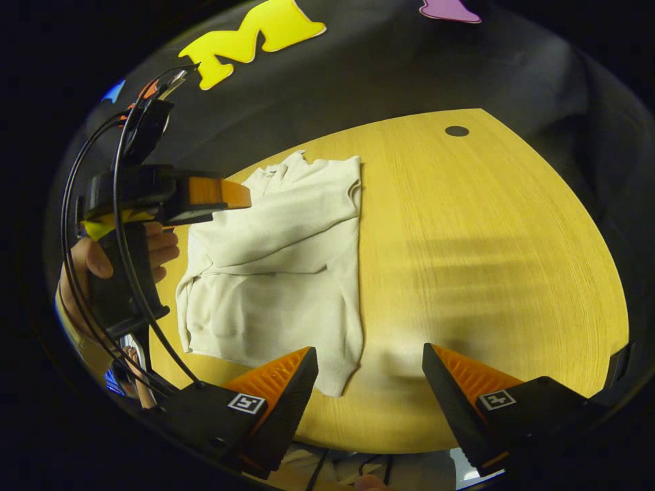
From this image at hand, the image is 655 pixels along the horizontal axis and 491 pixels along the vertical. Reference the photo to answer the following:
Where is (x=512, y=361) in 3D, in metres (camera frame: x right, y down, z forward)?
(0.187, 0.143, 0.137)

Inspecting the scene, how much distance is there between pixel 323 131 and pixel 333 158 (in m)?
0.171

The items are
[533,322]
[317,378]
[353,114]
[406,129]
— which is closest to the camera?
[533,322]

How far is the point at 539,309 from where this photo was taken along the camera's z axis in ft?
0.484

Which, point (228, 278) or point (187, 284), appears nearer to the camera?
point (228, 278)

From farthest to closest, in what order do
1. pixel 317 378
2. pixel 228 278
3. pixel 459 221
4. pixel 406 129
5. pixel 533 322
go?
pixel 406 129
pixel 228 278
pixel 459 221
pixel 317 378
pixel 533 322

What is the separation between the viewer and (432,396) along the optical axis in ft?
0.527

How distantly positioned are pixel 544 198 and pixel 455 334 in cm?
27.3

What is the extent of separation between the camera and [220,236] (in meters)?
0.435

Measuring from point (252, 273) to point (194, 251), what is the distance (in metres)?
0.193

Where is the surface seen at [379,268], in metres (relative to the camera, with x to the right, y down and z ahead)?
(0.067, 0.034, 0.275)

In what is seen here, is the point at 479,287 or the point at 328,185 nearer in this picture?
the point at 479,287

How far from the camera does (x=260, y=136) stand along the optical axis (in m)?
0.573

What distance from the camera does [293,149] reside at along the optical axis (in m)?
0.607

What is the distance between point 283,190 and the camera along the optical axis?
47.1 centimetres

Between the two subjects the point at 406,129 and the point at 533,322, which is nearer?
the point at 533,322

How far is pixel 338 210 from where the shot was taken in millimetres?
340

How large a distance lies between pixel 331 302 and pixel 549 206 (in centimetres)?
35.7

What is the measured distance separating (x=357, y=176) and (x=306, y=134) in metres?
0.330

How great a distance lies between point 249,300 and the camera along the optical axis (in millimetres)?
323

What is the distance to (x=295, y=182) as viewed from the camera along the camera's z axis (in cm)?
47.1

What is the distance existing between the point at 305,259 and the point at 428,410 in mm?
279

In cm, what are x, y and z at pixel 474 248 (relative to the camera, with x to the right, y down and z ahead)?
(18.0, 0.3, 22.7)
